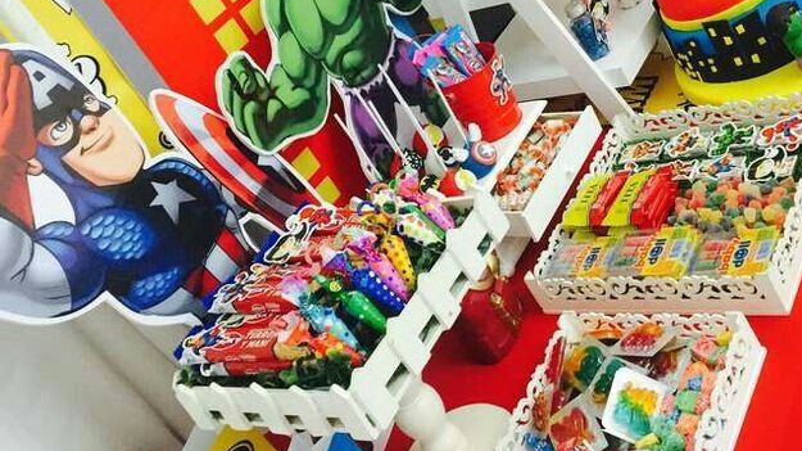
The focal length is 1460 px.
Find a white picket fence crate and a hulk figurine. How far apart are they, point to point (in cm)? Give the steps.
White picket fence crate: pixel (381, 364), depth ≈ 117.3 cm
Hulk figurine: pixel (326, 19), depth ≈ 147.7 cm
Gap in the image plane ≈ 29.7 cm
Depth gap = 147.7 - 117.3 = 30.4 cm
Distance = √(gap in the image plane² + depth gap²) = √(29.7² + 30.4²) = 42.5 cm
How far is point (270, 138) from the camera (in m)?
1.413
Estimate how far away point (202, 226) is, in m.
1.363
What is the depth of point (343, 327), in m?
1.177
